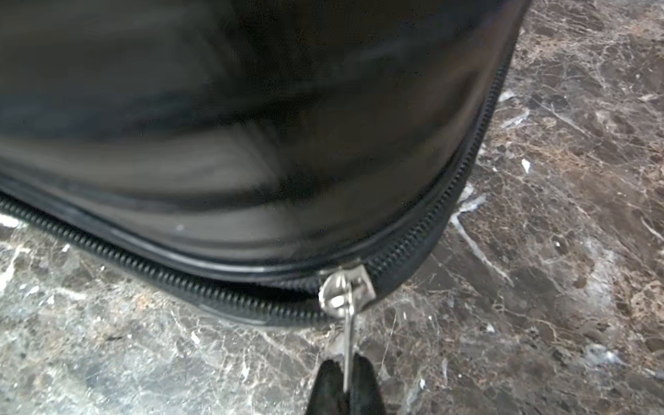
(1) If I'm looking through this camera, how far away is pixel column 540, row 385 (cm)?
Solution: Pixel column 540, row 385 sits about 17.7 cm away.
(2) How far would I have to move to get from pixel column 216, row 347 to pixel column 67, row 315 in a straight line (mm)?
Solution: Somewhere around 83 mm.
